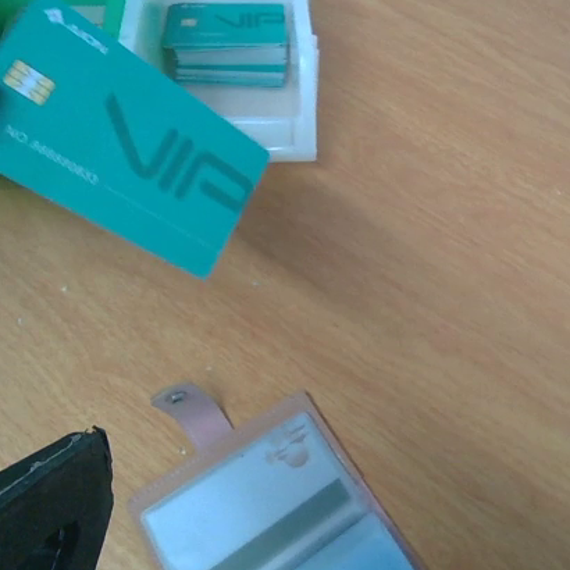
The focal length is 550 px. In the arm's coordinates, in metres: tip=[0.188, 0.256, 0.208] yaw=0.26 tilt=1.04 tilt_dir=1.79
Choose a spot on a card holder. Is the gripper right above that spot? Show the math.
Card holder: at (278, 524)
Going straight down, the gripper lands at: (332, 569)
Offset right in the picture ≈ -0.026 m
Offset up in the picture ≈ 0.019 m
Picture right, in the arm's axes = (cos(yaw), sin(yaw)) = (cos(0.26), sin(0.26)) = (0.966, 0.257)
Picture up, in the arm's axes = (-sin(yaw), cos(yaw)) = (-0.257, 0.966)
Move = offset right × picture right + offset up × picture up = -0.026 × (0.966, 0.257) + 0.019 × (-0.257, 0.966) = (-0.030, 0.012) m
Target = tip + move = (0.188, 0.256) + (-0.030, 0.012) = (0.158, 0.268) m
Length of the move = √((-0.030)² + 0.012²) = 0.032 m
Lined up (within 0.02 m)? 0.032 ≥ 0.02, so no
